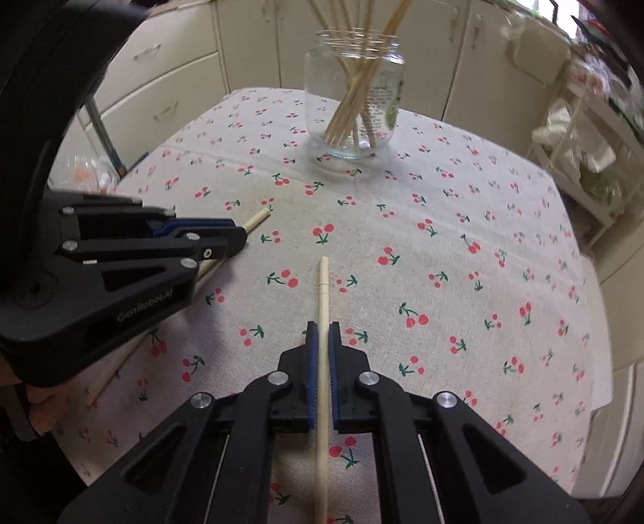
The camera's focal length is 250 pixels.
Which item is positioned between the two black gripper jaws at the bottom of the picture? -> A thin wooden stick
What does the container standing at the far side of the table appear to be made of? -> It appears to be made of clear glass.
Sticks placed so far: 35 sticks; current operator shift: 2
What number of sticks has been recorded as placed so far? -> 35 sticks
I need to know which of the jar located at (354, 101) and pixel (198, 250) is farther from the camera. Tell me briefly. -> I'd go with the jar located at (354, 101).
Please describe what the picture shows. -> Black grippers are working with thin wooden sticks over a table with a cherry-patterned cloth, on which a clear jar holds more sticks, with pale cabinets in the background.
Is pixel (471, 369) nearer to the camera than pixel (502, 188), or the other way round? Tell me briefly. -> I'd say pixel (471, 369).
